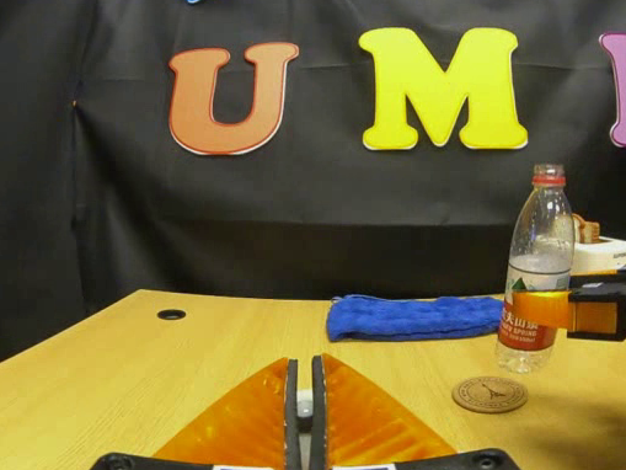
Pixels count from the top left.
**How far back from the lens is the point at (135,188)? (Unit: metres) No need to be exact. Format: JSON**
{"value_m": 0.83}

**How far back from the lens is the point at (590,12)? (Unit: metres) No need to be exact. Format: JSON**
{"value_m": 0.59}

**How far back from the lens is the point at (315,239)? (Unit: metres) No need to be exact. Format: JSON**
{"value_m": 0.77}

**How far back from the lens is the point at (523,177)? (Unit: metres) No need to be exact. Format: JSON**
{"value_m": 0.68}

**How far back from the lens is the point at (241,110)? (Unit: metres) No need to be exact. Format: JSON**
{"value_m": 0.79}

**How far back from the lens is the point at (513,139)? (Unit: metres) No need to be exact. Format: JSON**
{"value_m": 0.68}

